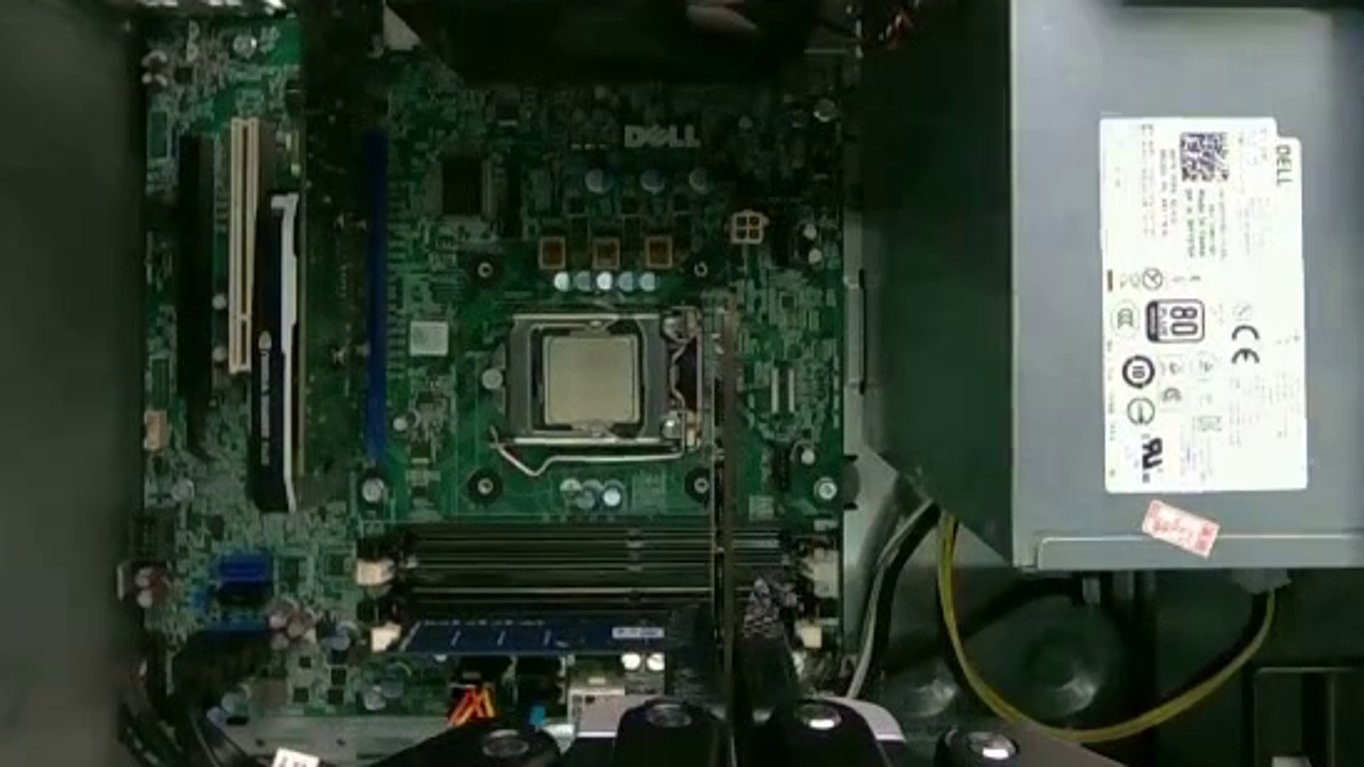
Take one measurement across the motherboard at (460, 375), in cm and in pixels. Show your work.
Actual size ~ 24.2 cm
Edge pixels: (145, 365), (839, 389)
Size in pixels = sqrt((839 - 145)**2 + (389 - 365)**2) = 694 px
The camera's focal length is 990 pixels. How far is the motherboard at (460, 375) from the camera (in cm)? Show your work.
Depth = focal length * actual size / size in pixels = 990 * 24.2 / 694 = 34.5 cm
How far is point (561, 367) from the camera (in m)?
0.339
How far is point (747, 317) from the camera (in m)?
0.345
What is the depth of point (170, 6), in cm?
33.0
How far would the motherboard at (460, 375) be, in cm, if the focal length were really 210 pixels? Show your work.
Depth = focal length * actual size / size in pixels = 210 * 24.2 / 694 = 7.3 cm
